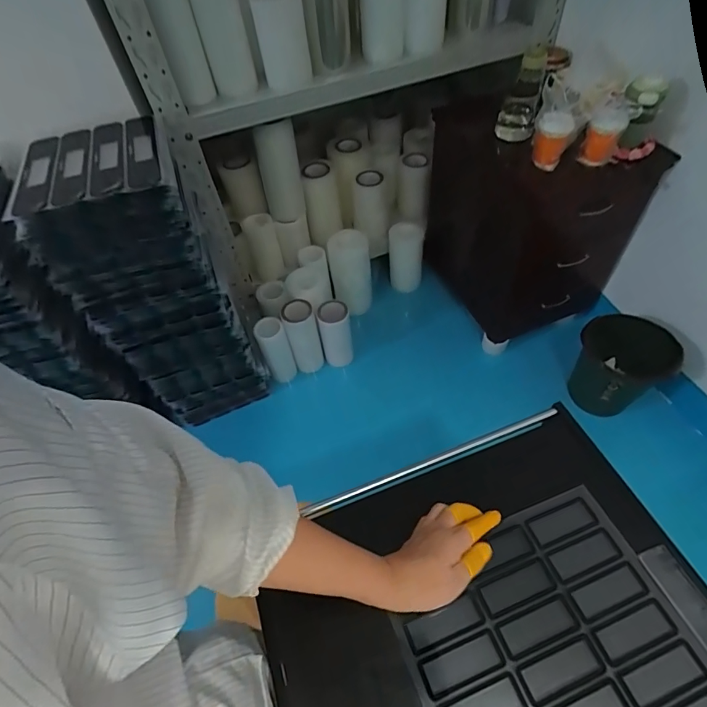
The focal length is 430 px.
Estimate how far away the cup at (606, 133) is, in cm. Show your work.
Opposite edges: (616, 108), (587, 165)
Real size ≈ 16.0 cm
Size in the image = √((616 - 587)² + (165 - 108)²) = 64 px
Distance from the camera = focal length · real size / size in the image = 430 · 16.0 / 64 = 107.5 cm
